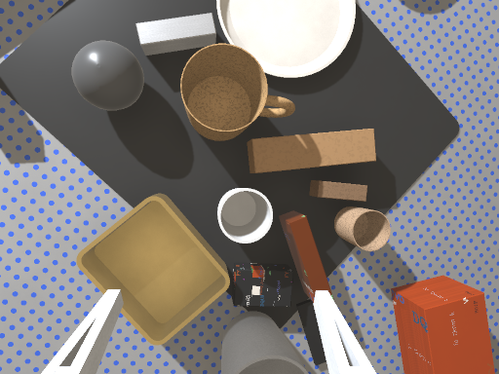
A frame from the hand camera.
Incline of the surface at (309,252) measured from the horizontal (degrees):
0
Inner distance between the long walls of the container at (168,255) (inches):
3.8
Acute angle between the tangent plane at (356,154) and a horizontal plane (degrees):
0
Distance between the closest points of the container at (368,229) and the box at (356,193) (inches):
0.3
